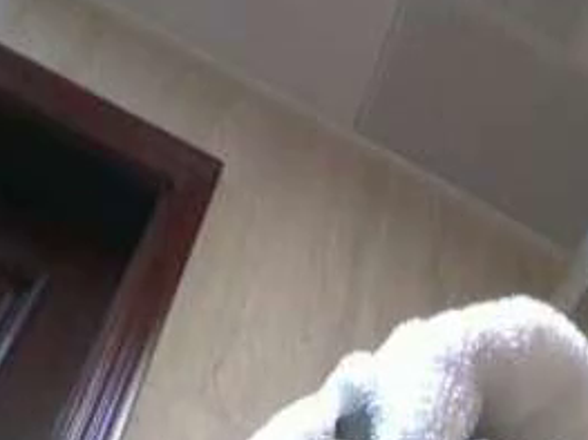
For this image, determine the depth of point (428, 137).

1.34 m

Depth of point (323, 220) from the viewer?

1.23 m

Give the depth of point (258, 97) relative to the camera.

1.36 m

